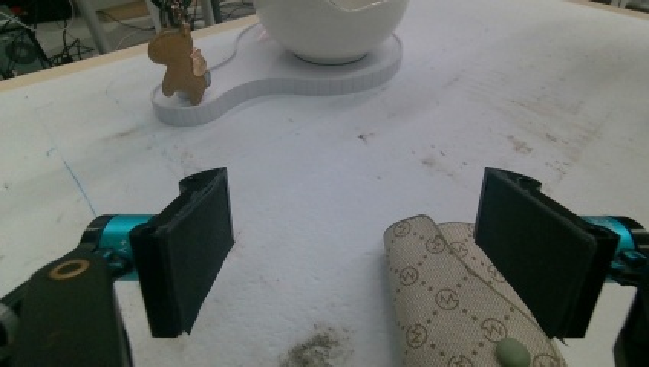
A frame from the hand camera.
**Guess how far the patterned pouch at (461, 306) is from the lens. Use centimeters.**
12.5

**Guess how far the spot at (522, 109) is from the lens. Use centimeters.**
28.6

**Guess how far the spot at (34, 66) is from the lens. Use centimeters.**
123.3

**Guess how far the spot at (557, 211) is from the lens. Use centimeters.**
7.4

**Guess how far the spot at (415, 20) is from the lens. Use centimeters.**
44.2

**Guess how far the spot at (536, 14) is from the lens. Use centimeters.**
47.1

